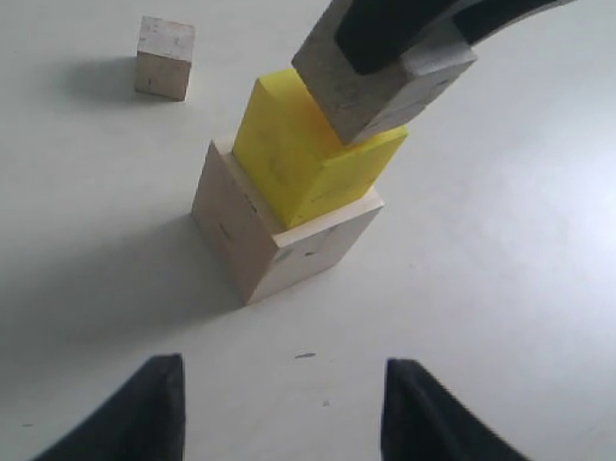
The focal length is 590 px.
[INFO] the smallest pale cube seen at (x=165, y=42) length estimate (cm): 5
[INFO] the grained cube seen at (x=363, y=107) or the yellow cube seen at (x=291, y=153) farther away: yellow cube
[INFO] the smallest pale cube seen at (x=165, y=42) width (cm): 4
[INFO] camera depth of the smallest pale cube seen at (x=165, y=42) (cm): 43
